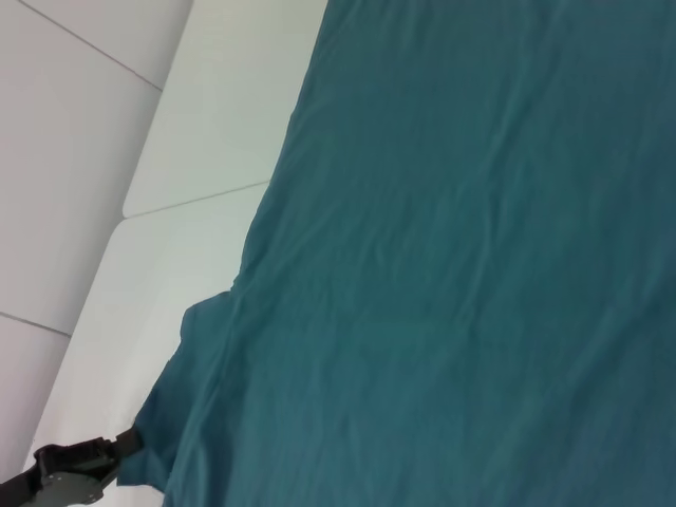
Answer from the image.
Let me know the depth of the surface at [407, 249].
The surface at [407, 249] sits about 17.8 in away.
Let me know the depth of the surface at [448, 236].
The surface at [448, 236] sits about 16.9 in away.
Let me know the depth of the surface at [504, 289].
The surface at [504, 289] sits about 15.0 in away.
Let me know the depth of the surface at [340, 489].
The surface at [340, 489] sits about 16.1 in away.
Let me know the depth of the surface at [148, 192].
The surface at [148, 192] sits about 33.4 in away.
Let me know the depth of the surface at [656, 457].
The surface at [656, 457] sits about 11.3 in away.
